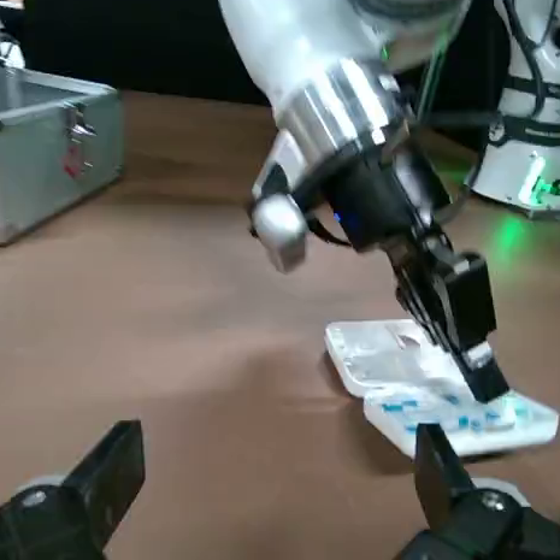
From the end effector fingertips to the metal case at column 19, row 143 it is 41 cm.
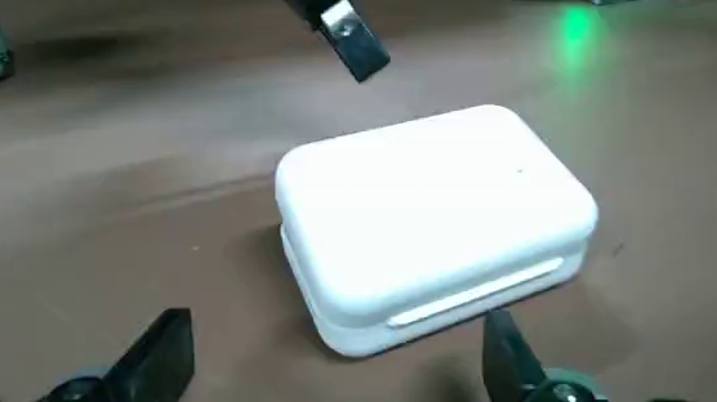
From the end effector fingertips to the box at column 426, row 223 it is 4 cm.
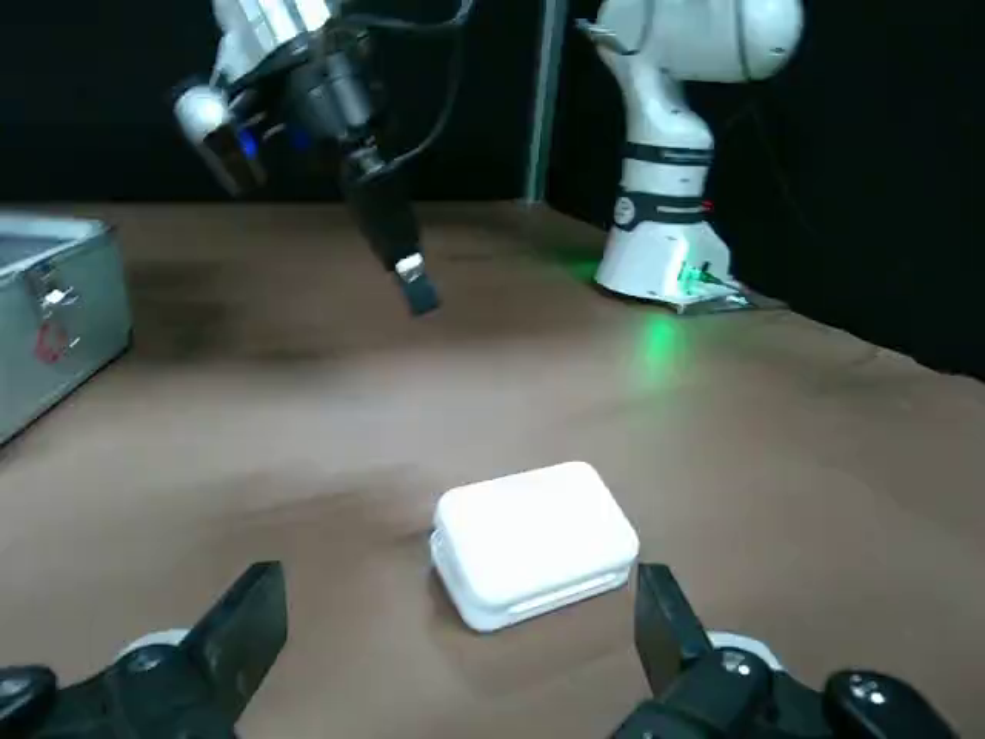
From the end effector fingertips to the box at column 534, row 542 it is 18 cm.
